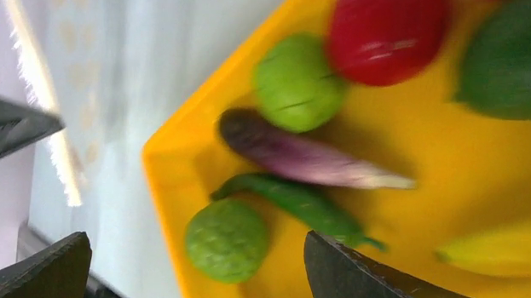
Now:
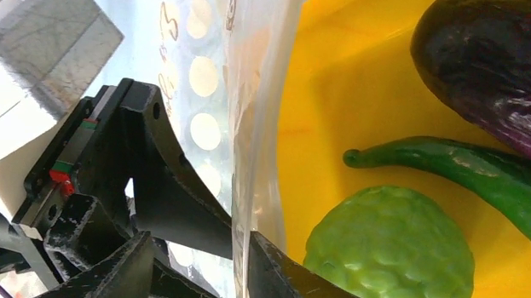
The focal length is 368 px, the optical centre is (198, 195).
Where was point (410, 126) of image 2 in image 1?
[237, 172]
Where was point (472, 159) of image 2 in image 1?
[254, 177]
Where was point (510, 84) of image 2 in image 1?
[246, 138]
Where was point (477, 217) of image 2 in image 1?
[271, 210]
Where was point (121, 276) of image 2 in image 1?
on the gripper
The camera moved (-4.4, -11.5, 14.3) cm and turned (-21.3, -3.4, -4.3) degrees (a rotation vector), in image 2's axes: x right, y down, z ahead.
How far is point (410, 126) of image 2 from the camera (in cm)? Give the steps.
Same point in image 1: (237, 172)
Lens distortion: small
Without the rotation = (237, 172) rotated by (21.3, 3.4, 4.3) degrees = (272, 28)
Shift in x = 272 − 410 = -138 px
Pixels from centre = 272 − 198 = 74 px
Depth = (focal length × move right − pixels from centre × move ahead) / shift = (368 × (-4.4) − 74 × 14.3) / (-138) = (-1619.2 − 1058.2) / (-138) = -2677.4 / (-138) = 19.4 cm
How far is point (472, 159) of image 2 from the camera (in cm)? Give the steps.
Same point in image 1: (254, 177)
Lens distortion: small
Without the rotation = (254, 177) rotated by (21.3, 3.4, 4.3) degrees = (290, 35)
Shift in x = 290 − 472 = -182 px
Pixels from centre = 290 − 198 = 92 px
Depth = (focal length × move right − pixels from centre × move ahead) / shift = (368 × (-4.4) − 92 × 14.3) / (-182) = (-1619.2 − 1315.6) / (-182) = -2934.8 / (-182) = 16.1 cm
